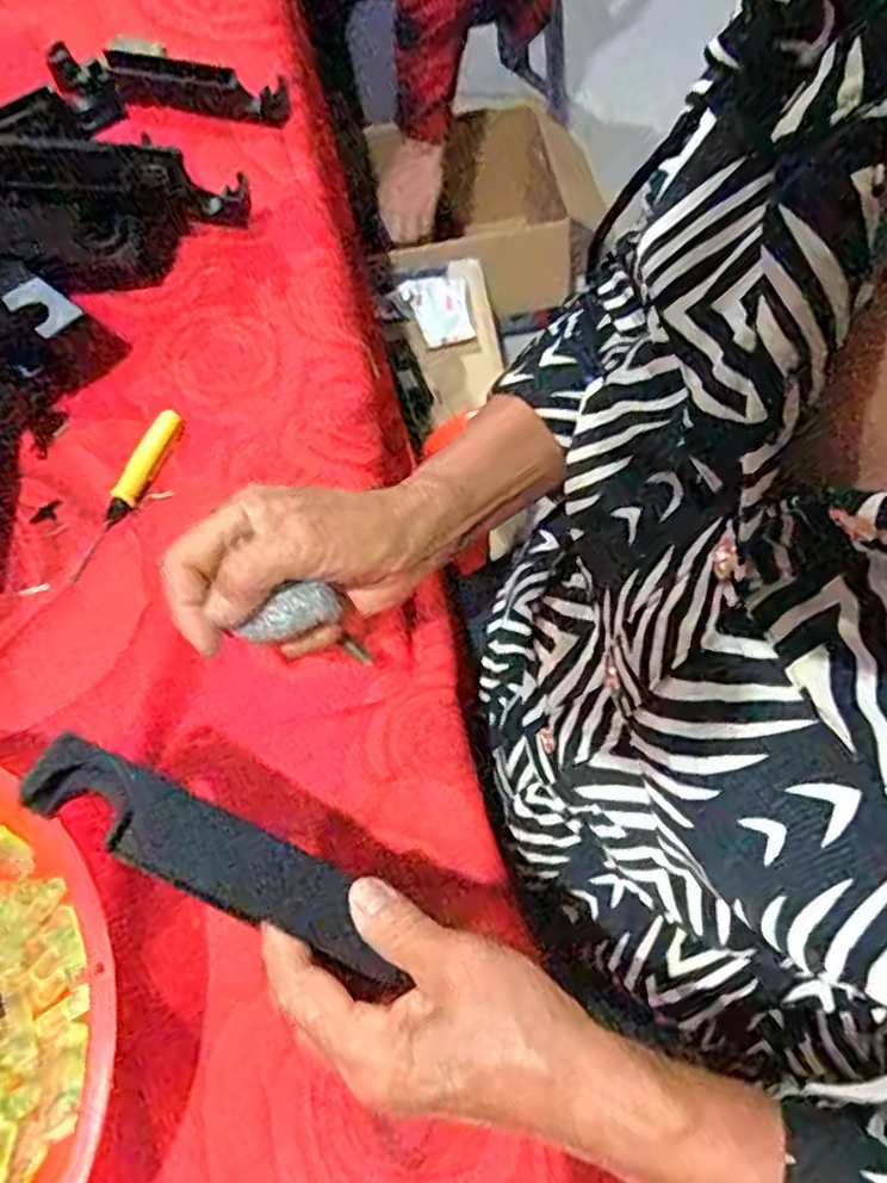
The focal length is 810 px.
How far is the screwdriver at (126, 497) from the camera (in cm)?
48.7
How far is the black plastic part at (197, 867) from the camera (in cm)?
30.9
